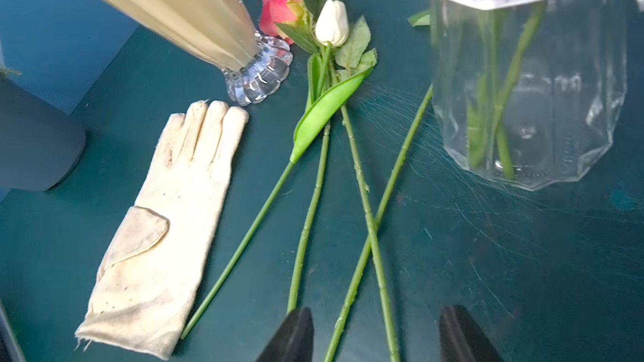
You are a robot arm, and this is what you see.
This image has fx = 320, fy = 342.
sideways alignment to the cream tulip: 4.1 centimetres to the left.
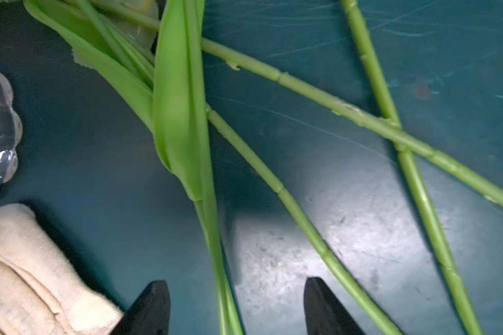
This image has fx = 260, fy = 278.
sideways alignment to the tulip stem at pixel x=212, y=246: 1.3 centimetres to the left.
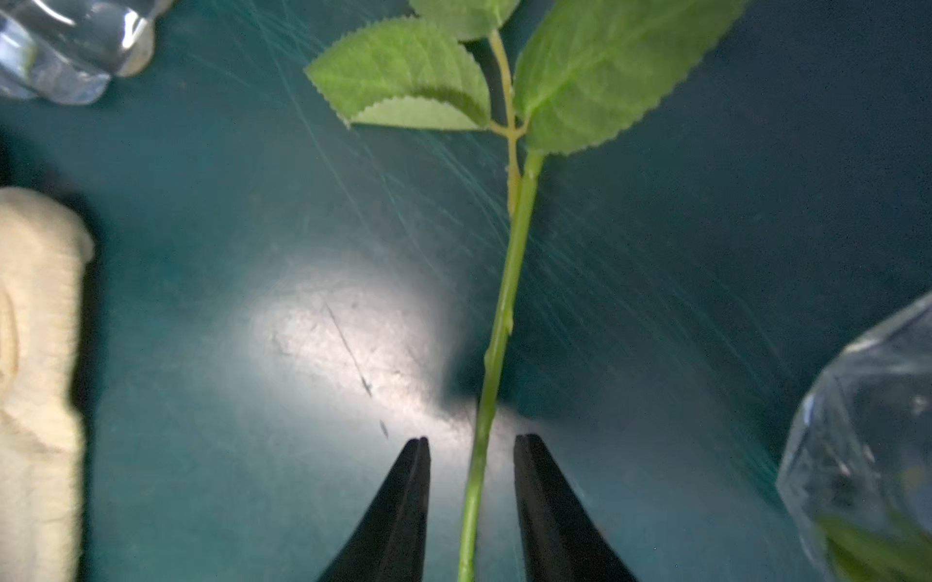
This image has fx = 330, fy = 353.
sideways alignment to the stem at pixel x=497, y=342: 0.9 centimetres to the right.
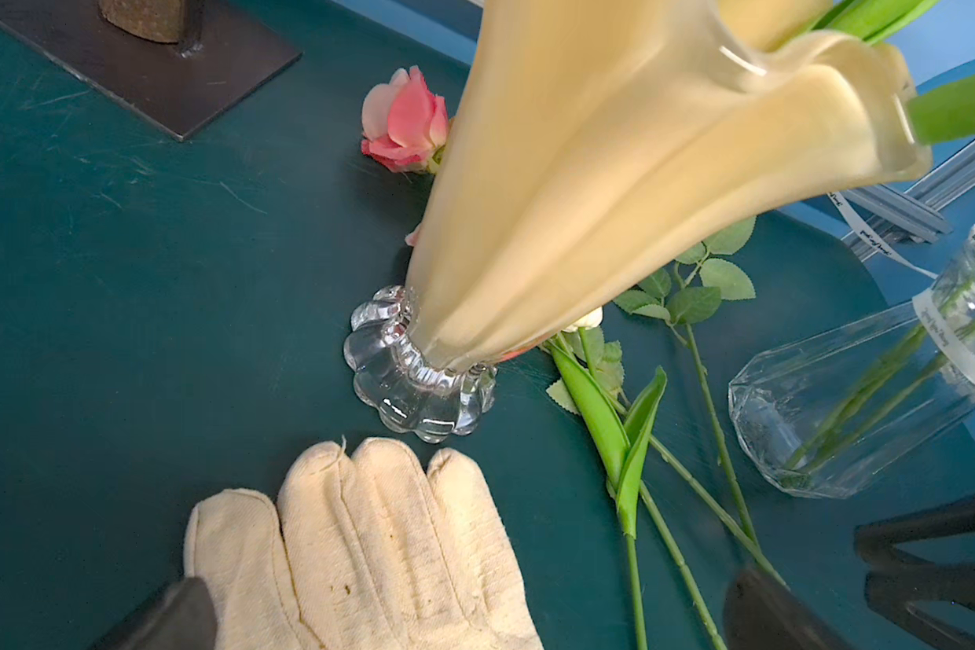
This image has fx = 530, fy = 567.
sideways alignment to the pink rose at pixel x=404, y=121: 4.5 centimetres to the left.
